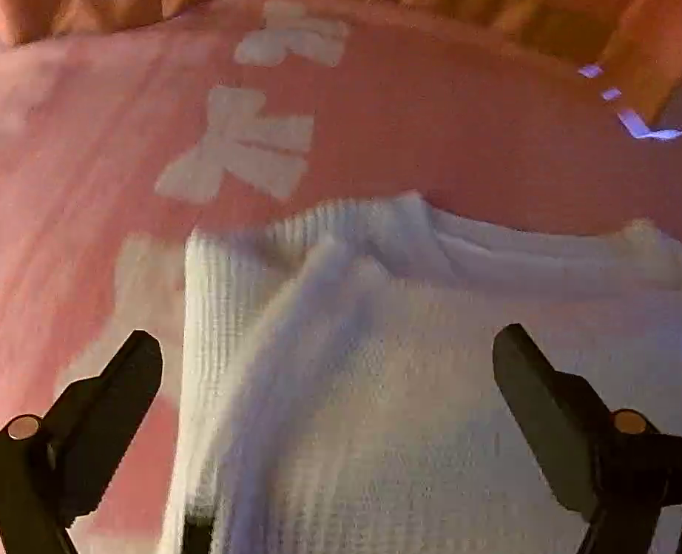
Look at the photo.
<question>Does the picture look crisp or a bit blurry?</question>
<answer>A bit blurry</answer>
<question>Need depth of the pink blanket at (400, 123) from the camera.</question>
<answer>0.322 meters</answer>
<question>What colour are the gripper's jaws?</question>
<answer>Black</answer>
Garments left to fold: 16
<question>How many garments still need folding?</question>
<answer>16 garments</answer>
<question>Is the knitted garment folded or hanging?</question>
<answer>Folded</answer>
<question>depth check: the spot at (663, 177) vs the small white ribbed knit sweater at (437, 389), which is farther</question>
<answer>The spot at (663, 177)</answer>
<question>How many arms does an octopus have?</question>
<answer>Eight arms</answer>
